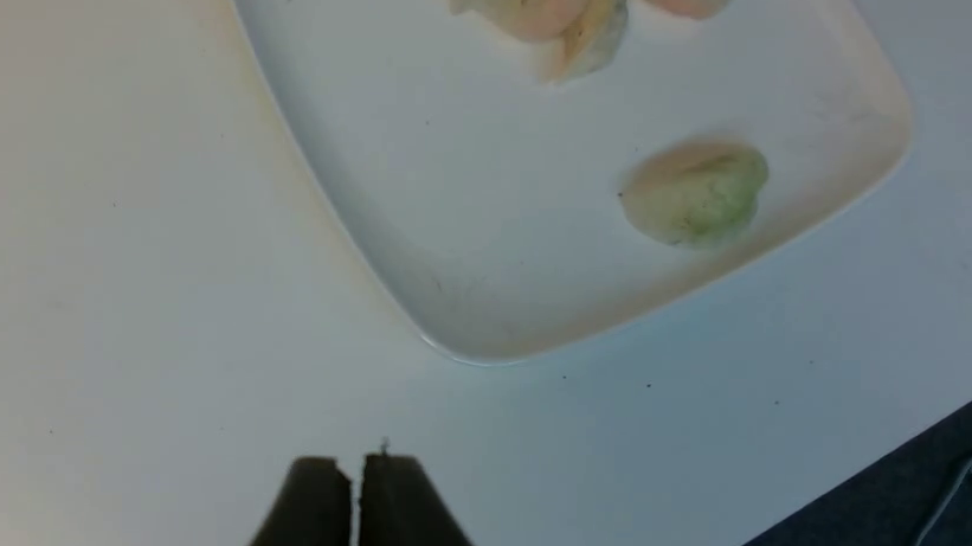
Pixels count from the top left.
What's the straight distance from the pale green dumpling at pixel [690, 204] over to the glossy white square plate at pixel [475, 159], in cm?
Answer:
8.4 cm
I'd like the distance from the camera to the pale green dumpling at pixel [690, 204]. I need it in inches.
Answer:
16.2 in
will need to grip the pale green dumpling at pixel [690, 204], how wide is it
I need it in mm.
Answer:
34 mm
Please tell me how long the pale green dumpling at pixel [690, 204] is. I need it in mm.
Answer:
51 mm
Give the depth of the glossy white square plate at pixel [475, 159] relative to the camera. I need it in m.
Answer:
0.420 m
